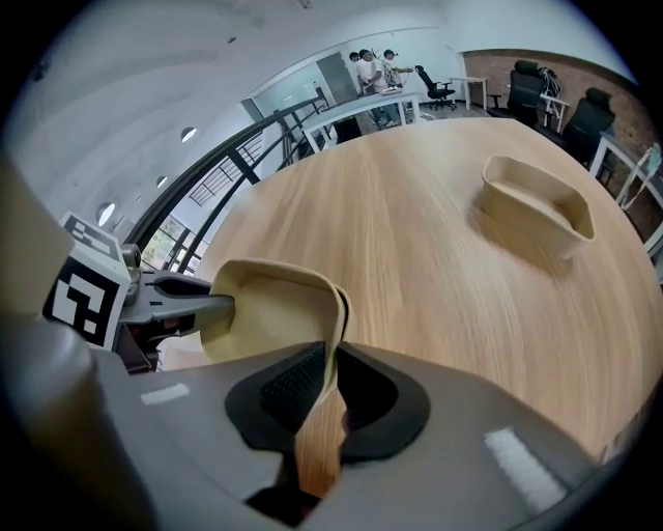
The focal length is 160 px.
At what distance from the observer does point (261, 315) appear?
13.8 cm

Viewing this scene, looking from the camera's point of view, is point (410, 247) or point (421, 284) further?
point (410, 247)

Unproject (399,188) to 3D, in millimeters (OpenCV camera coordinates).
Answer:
(114, -130, 235)

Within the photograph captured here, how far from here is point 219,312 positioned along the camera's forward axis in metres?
0.142

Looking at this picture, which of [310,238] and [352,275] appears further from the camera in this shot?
[310,238]

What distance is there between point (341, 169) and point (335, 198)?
12.2 centimetres

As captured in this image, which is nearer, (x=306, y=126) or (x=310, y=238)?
(x=310, y=238)

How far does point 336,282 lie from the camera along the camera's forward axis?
194mm

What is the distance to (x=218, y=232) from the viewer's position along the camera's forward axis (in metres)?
0.512

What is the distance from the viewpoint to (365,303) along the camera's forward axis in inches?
6.50

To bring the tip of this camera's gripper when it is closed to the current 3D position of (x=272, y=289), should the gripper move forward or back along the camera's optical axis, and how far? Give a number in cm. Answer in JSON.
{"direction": "forward", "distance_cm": 3.5}

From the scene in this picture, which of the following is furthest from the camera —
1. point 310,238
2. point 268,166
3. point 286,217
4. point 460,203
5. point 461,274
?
point 268,166

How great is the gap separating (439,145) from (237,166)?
39.35 inches

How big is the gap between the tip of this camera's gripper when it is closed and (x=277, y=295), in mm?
61

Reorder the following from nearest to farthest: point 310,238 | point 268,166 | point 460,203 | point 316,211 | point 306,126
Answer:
point 460,203 < point 310,238 < point 316,211 < point 306,126 < point 268,166

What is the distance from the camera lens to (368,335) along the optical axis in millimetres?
147

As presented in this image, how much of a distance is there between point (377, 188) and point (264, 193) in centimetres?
40.9

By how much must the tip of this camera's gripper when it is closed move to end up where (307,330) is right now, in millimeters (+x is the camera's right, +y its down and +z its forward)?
(-14, 2, 19)

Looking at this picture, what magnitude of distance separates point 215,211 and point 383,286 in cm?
82.7

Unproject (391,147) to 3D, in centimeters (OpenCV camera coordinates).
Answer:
(14.7, -29.3, 32.1)

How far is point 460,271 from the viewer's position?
137 mm

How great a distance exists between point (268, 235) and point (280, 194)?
17.5cm

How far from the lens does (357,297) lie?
0.173 metres

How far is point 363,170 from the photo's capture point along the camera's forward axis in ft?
1.006

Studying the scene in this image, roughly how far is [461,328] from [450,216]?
0.462 feet

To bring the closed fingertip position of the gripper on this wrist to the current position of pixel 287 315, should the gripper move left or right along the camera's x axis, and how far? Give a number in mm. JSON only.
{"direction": "left", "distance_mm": 33}

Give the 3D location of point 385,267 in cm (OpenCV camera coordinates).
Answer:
(6.3, 0.2, 17.7)
